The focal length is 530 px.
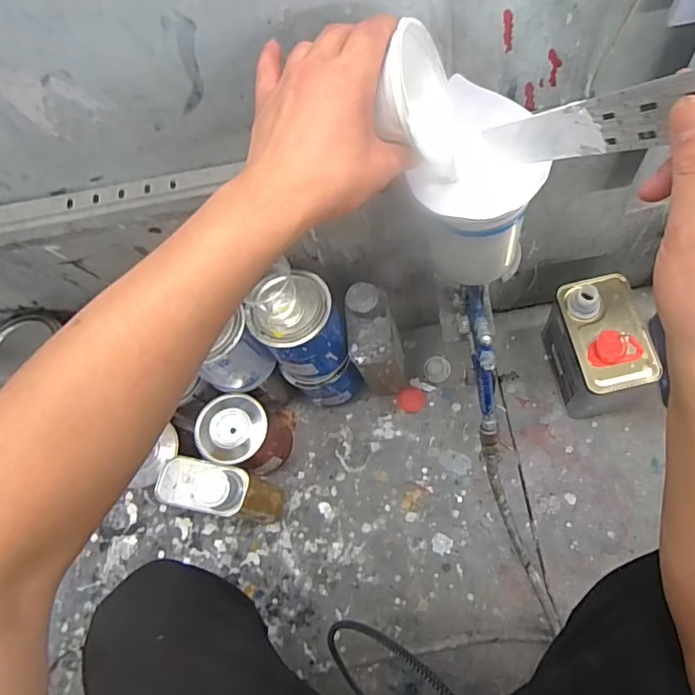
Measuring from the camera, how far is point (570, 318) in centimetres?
71.9

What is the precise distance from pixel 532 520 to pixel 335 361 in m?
0.396

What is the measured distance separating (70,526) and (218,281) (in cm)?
13.6

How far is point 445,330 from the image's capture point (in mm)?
705

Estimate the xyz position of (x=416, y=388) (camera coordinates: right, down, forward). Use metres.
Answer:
(0.126, 0.071, 0.886)

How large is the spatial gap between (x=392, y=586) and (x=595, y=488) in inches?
13.81

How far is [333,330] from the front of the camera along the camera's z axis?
727mm

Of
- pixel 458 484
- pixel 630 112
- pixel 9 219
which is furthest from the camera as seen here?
pixel 458 484

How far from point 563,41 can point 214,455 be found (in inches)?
26.76

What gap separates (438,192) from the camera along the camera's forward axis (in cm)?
42.4

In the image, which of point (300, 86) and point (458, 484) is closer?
point (300, 86)

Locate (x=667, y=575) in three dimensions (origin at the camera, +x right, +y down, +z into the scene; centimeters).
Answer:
(21.5, 15.3, 31.9)

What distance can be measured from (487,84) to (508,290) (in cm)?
44.9

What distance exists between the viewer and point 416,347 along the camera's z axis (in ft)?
3.001

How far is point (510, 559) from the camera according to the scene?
0.774 metres

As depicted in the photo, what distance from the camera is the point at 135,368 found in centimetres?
27.8

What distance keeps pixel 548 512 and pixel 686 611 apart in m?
0.500

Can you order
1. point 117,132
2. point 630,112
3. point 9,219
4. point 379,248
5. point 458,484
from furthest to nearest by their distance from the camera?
point 458,484 > point 379,248 > point 9,219 > point 117,132 > point 630,112

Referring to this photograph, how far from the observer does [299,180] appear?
30.6 centimetres

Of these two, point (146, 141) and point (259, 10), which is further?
point (146, 141)

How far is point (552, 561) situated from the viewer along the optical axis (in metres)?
0.763

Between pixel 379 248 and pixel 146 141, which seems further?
pixel 379 248

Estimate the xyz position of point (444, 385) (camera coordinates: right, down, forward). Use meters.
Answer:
(0.173, 0.065, 0.881)
